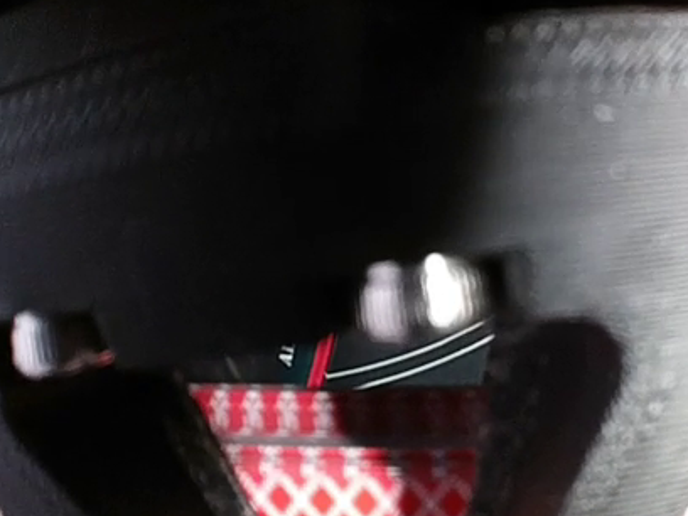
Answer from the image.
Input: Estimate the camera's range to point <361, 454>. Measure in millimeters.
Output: Approximately 61 mm
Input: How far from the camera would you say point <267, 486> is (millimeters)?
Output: Approximately 63 mm
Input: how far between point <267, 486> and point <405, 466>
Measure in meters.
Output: Approximately 0.016 m
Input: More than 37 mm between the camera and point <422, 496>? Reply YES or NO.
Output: YES
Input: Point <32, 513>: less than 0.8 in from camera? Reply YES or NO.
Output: NO
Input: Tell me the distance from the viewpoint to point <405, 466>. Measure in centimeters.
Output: Approximately 6.0 cm
